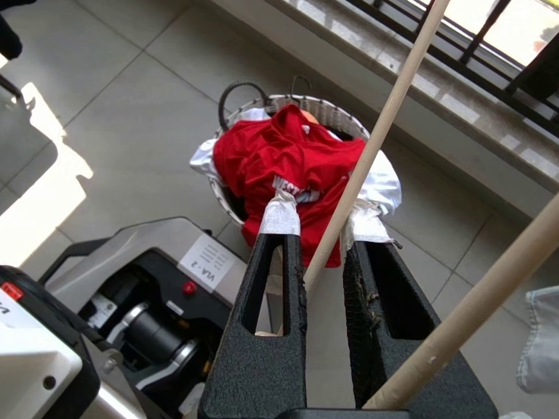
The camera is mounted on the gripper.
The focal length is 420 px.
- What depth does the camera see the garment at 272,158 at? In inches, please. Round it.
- Estimated at 34 in.
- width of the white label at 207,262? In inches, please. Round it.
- 4 in
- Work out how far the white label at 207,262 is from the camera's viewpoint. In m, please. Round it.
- I'd estimate 0.93 m.
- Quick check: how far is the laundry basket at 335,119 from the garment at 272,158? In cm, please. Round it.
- They're about 20 cm apart.
